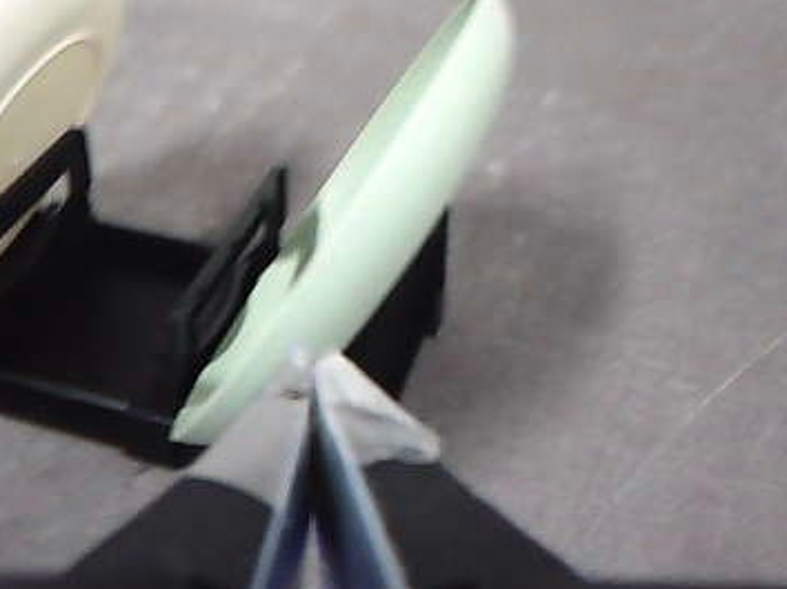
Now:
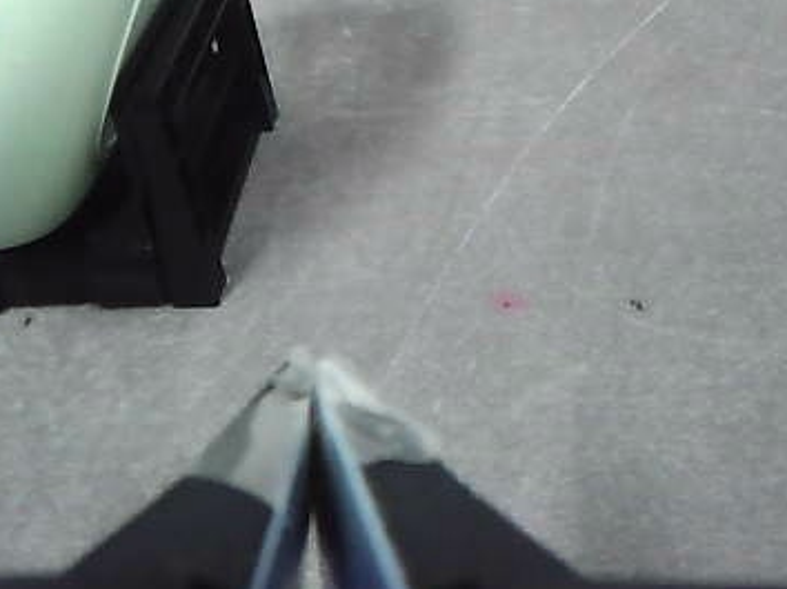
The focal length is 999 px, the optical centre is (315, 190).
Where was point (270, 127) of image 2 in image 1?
[433, 333]
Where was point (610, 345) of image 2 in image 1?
out of view
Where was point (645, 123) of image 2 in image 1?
[781, 448]
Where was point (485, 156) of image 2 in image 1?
[626, 435]
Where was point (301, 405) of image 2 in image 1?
on the gripper
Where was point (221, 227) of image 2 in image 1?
hidden
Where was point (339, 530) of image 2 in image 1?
on the gripper
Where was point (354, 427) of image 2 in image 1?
on the gripper
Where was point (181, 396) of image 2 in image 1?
out of view
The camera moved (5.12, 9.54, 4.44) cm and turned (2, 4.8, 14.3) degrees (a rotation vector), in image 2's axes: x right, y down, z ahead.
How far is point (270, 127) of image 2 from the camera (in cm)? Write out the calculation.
Match in image 1: (433, 333)
Lens distortion: small
Corrected for the turn = (433, 333) rotated by (-2, -4.8, -14.3) degrees = (386, 344)
Parallax in y = 344 - 127 = 217 px
Pixels from centre = 344 - 190 = 154 px
Depth = (focal length · move down - pixels from centre · move ahead) / parallax = (999 · 9.54 - 154 · 4.44) / 217 = (9530.46 - 683.76) / 217 = 8846.7 / 217 = 40.8 cm
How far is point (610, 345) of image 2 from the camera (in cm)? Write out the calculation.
Match in image 1: out of view, so can't triangulate
Estimated depth ≈ 28.1 cm
